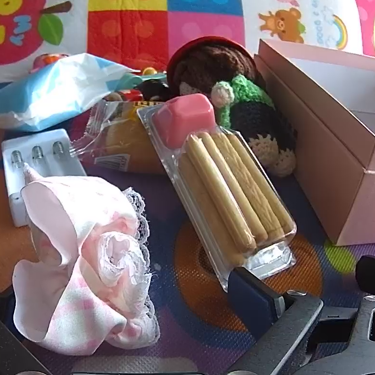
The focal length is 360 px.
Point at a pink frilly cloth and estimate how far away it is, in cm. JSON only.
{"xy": [87, 280], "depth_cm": 10.3}
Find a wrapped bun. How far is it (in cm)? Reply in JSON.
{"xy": [126, 145], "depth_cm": 21.5}
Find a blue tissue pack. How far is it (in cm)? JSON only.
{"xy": [49, 93], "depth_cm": 23.9}
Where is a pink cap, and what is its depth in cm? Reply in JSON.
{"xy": [185, 119], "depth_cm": 19.3}
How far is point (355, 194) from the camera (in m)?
0.16
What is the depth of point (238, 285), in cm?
12.1
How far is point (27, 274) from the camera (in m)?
0.10
